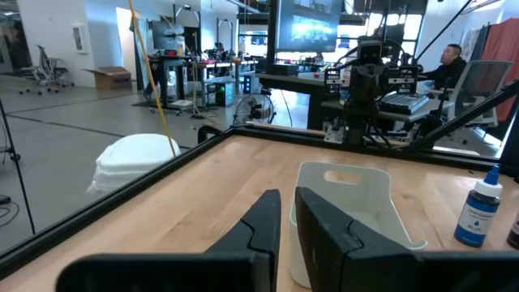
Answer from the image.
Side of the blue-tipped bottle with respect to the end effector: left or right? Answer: right
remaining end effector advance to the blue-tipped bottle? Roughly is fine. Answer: 21 centimetres
